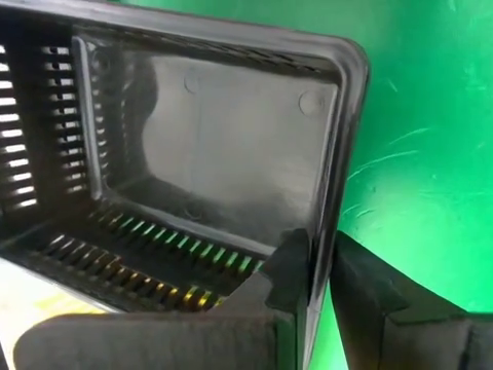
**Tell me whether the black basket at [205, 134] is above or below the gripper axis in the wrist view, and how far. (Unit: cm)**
Up by 2.6 cm.

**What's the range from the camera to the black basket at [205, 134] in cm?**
About 15.7 cm.

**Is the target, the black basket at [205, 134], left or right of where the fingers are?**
Left.

